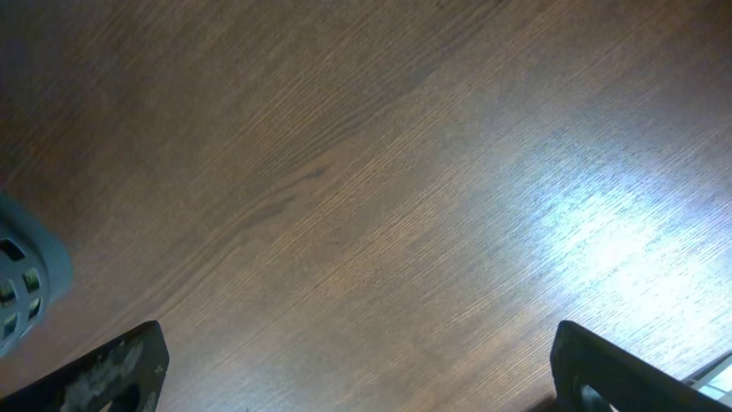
**Question:** Tool tip moves 7.9 cm along its heading. Still short of the container located at x=23, y=275 afterwards? Format: JSON
**Answer:** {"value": true}

**Question:** Which way should the end effector shift to line up with the container located at x=23, y=275, left or right? Format: JSON
**Answer:** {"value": "left"}

